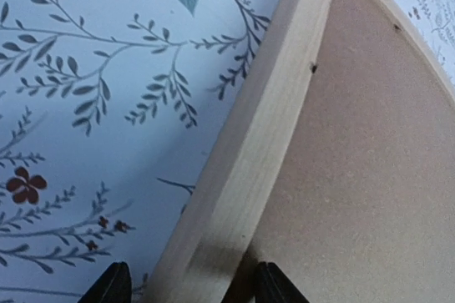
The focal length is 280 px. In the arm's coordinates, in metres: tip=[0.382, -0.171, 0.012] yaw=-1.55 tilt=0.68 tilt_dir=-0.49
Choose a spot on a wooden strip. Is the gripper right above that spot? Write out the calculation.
Wooden strip: pixel (209, 241)
Going straight down, the gripper lands at: (193, 277)
Gap right in the image ≈ 0.002 m
Gap up in the image ≈ 0.016 m
Image right, in the arm's axes = (cos(yaw), sin(yaw)) = (cos(-1.55), sin(-1.55)) = (0.021, -1.000)
Image up, in the arm's axes = (-sin(yaw), cos(yaw)) = (1.000, 0.021)
Move = gap right × image right + gap up × image up = 0.002 × (0.021, -1.000) + 0.016 × (1.000, 0.021) = (0.016, -0.002) m
Target = tip + move = (0.382, -0.171) + (0.016, -0.002) = (0.398, -0.173) m
Distance to move = √(0.016² + (-0.002)²) = 0.016 m
Lined up (within 0.02 m)? 0.016 < 0.02, so yes
